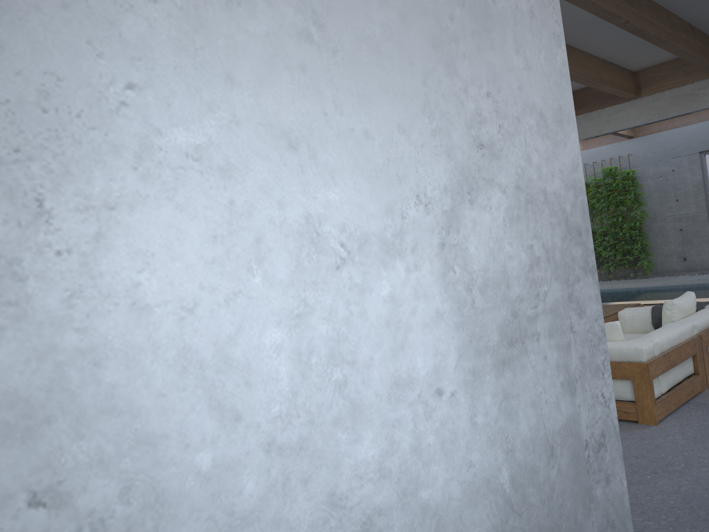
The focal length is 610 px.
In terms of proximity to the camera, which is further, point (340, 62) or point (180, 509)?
point (340, 62)

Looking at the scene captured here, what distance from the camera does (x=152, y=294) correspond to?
0.91 meters

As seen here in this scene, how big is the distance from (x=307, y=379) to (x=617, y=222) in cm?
1400

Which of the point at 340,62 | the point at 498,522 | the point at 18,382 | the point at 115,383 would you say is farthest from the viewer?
the point at 498,522

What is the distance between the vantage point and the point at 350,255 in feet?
3.85

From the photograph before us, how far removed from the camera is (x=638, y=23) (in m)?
6.39

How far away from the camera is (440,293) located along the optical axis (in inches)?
52.7

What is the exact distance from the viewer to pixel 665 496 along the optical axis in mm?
3030

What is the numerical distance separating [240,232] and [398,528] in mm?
655

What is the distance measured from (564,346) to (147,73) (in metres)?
1.26

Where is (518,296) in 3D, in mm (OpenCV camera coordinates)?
(411, 77, 1540)

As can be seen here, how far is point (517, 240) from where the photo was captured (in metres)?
1.56

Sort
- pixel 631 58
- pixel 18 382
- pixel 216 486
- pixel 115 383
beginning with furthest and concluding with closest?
pixel 631 58 > pixel 216 486 > pixel 115 383 > pixel 18 382

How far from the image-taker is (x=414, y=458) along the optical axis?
48.9 inches

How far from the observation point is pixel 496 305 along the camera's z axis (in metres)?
1.48

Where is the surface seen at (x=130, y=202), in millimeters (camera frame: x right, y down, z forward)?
(-326, -92, 895)

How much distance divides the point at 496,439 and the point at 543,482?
0.77 feet

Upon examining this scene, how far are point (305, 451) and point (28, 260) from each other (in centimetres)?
54

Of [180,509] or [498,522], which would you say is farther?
[498,522]

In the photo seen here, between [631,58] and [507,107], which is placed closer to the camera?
[507,107]

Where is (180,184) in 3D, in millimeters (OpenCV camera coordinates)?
(-270, -126, 951)

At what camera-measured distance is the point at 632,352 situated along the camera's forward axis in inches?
163

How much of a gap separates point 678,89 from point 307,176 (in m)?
9.21
